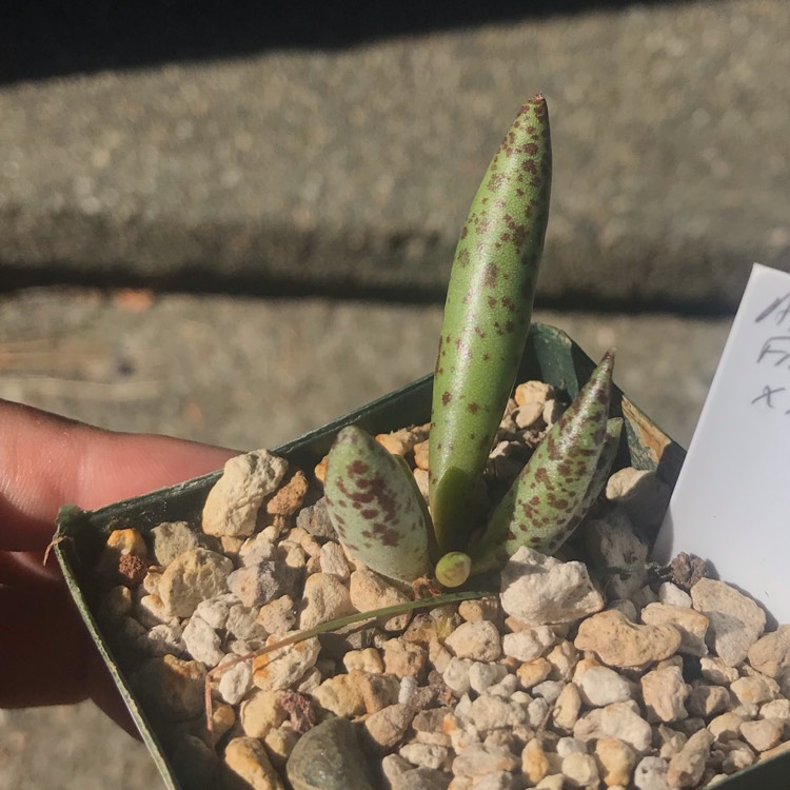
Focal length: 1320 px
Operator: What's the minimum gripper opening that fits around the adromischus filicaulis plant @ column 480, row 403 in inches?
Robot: Roughly 1.3in.
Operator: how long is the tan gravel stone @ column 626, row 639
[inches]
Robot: around 0.5in
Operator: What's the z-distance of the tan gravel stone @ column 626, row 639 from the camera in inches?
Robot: That's 6.2in.
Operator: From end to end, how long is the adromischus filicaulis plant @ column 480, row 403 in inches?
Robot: It's about 2.3in long.
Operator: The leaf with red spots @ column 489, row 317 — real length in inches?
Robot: It's 2.2in long.
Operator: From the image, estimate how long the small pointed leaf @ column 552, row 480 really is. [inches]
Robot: Looks like 1.2in.
